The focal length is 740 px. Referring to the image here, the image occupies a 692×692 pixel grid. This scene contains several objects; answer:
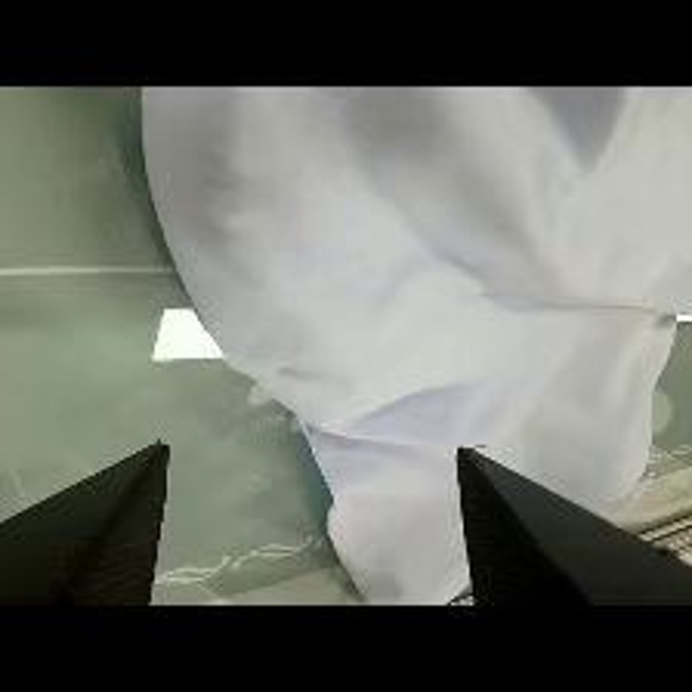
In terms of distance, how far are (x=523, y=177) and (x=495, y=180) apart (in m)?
0.012

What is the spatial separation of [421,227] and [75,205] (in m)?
0.099

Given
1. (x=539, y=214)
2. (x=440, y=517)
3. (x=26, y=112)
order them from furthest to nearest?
1. (x=440, y=517)
2. (x=539, y=214)
3. (x=26, y=112)

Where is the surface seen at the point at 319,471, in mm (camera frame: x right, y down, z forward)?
(-1, 39, 255)

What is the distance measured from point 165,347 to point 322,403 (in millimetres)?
61

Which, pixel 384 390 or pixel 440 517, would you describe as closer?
pixel 384 390

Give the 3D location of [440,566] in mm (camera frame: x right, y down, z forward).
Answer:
(55, 98, 346)

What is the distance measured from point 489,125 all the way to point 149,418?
0.405 ft

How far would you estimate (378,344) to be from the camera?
0.232m

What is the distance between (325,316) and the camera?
0.213 m

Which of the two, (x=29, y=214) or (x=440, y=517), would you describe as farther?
(x=440, y=517)

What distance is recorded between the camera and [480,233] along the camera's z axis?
228mm

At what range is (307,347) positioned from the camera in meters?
0.216

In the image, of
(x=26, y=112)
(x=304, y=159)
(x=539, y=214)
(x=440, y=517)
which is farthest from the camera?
(x=440, y=517)

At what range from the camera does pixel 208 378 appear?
20.5 cm

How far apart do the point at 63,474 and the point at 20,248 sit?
0.069m

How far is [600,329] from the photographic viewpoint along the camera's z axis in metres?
0.303

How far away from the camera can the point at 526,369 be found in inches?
11.41

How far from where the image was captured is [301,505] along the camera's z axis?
0.855 ft

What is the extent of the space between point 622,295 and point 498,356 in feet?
0.204

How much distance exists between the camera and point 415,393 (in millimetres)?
260

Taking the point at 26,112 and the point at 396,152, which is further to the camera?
the point at 396,152

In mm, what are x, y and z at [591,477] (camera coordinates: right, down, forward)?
(137, 61, 378)
